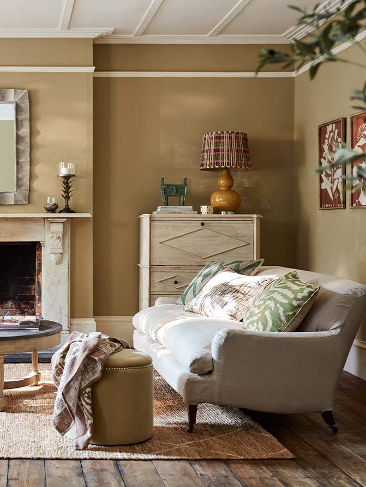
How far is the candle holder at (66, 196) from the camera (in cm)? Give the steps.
Opposite edges: (66, 175), (66, 213)
Real size ≈ 33.4 cm
Apparent size = 213 − 175 = 38 px
Focal length ≈ 600 px
Distance from the camera = focal length × real size / apparent size = 600 × 33.4 / 38 = 527.4 cm
